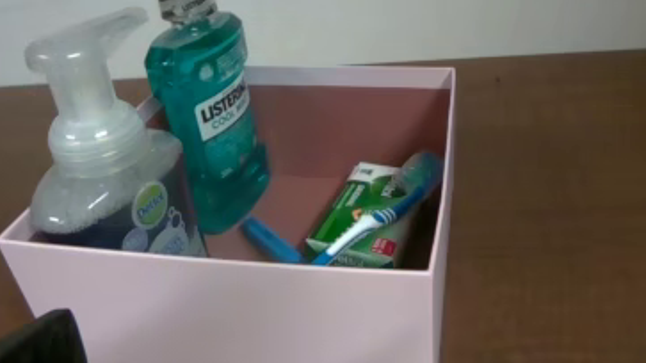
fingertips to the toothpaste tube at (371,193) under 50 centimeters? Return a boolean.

true

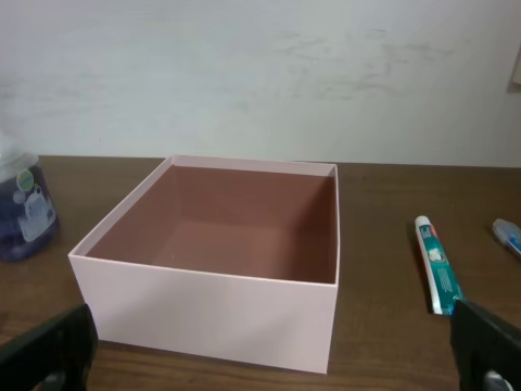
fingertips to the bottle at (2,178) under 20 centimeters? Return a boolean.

false

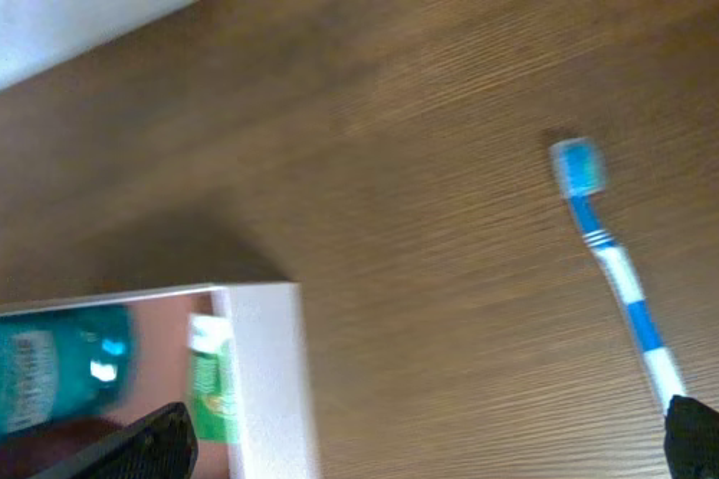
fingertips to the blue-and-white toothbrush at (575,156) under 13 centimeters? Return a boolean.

false

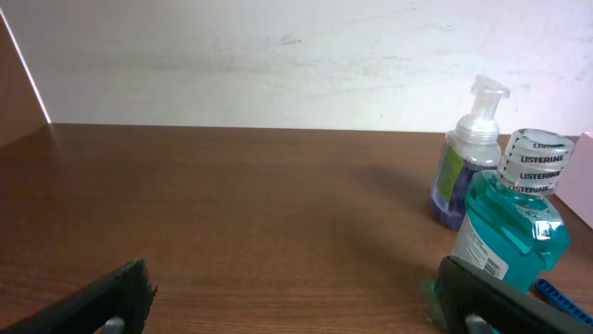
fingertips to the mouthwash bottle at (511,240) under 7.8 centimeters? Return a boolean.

false

